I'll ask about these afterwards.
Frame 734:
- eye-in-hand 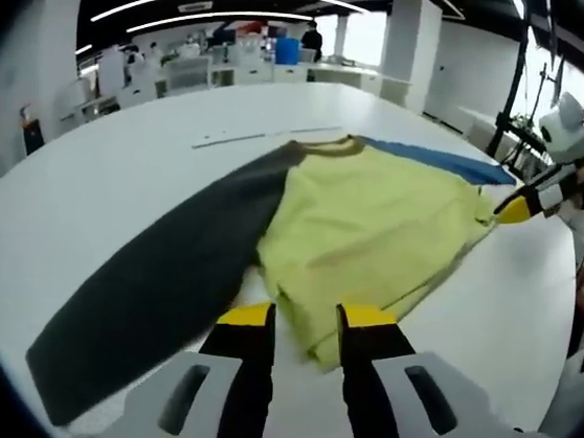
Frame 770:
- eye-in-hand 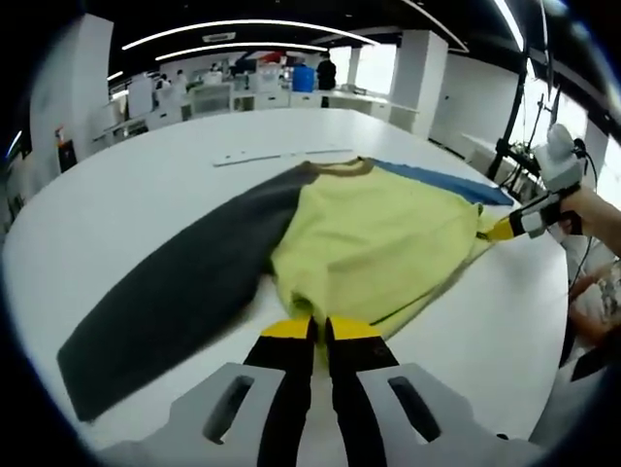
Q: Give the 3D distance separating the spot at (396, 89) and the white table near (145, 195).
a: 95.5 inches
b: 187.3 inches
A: b
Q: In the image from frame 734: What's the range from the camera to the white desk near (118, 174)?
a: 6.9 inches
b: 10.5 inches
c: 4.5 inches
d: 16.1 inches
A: b
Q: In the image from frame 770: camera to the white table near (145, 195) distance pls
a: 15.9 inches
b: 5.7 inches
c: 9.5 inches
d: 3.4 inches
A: c
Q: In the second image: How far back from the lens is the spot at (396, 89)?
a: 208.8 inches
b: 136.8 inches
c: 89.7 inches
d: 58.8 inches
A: b
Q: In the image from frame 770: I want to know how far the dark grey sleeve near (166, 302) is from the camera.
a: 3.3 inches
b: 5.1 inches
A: b
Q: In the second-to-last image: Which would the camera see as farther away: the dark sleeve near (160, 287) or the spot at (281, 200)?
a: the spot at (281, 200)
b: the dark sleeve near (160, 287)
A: a
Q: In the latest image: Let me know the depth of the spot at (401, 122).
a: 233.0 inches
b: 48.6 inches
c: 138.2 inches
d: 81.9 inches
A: c
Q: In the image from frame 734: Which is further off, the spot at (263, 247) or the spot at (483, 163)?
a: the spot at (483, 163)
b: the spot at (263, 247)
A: a
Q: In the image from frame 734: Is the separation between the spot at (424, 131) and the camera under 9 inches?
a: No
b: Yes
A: a
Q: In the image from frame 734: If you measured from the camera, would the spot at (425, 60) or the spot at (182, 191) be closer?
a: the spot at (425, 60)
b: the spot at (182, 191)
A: b
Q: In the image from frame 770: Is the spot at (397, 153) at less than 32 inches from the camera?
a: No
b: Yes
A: b
